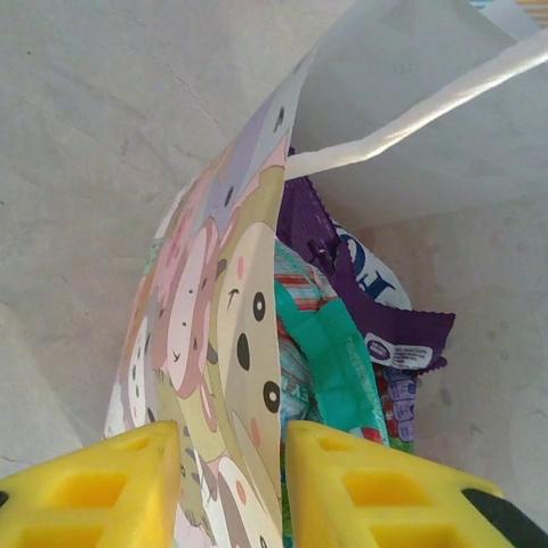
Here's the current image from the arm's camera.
Rotate the picture 90 degrees clockwise: which edge, top or bottom, is the purple packet seen at 373,308 now closer to? Format: JSON
=> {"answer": "bottom"}
Sweeping your eyes across from the right edge, would the purple packet seen at 373,308 be seen after or before the midpoint? Format: JSON
=> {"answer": "before"}
